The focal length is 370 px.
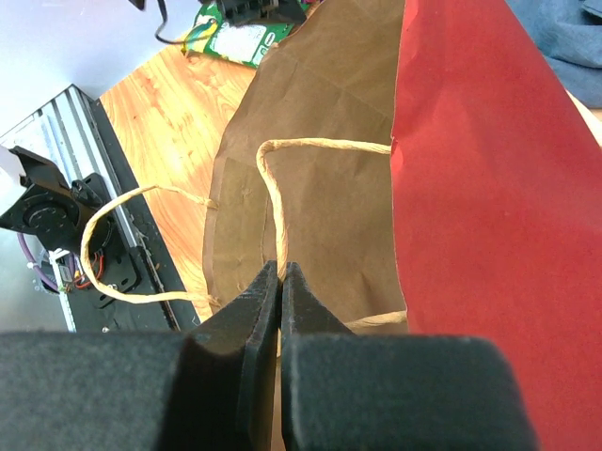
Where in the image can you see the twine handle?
(273, 188)

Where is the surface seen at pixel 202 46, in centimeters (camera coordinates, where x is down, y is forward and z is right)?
(-26.4, 54.3, -14.3)

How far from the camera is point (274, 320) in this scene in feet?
0.305

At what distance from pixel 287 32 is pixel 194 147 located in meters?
0.211

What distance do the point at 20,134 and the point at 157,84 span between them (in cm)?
27.0

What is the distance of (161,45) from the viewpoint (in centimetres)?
65.7

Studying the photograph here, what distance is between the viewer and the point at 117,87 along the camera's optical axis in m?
0.603

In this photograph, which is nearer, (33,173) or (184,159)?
(33,173)

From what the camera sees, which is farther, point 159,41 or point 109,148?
point 159,41

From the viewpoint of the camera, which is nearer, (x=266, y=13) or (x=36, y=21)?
(x=266, y=13)

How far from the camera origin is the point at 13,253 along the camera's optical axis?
0.545 metres

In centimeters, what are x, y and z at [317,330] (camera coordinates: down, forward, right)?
(2.4, 8.1, 0.4)

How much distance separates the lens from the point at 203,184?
49.0 centimetres

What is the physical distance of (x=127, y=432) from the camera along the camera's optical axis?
2.8cm

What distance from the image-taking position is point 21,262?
534 mm

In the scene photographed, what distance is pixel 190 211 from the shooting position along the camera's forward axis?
48.1cm

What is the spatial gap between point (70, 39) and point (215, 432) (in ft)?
2.346

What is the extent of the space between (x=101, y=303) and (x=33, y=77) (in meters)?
0.409
